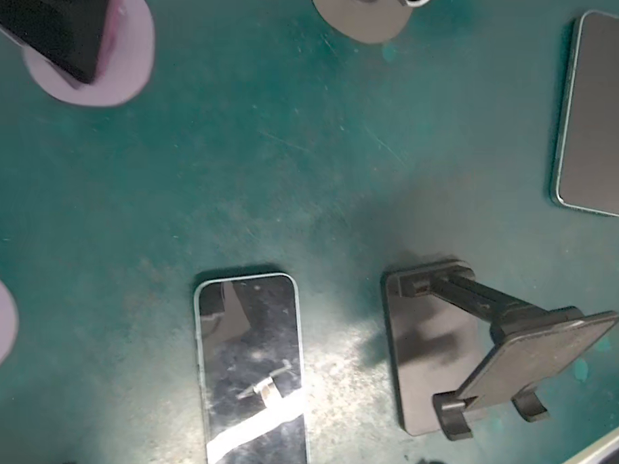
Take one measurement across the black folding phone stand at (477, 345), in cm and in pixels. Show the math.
Actual span ≈ 13.9 cm
Endpoints: (393, 360), (616, 322)
Span in pixels = √((616 - 393)² + (360 - 322)²) = 226 px
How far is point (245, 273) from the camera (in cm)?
32.2
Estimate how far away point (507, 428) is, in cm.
35.6
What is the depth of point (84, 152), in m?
0.303
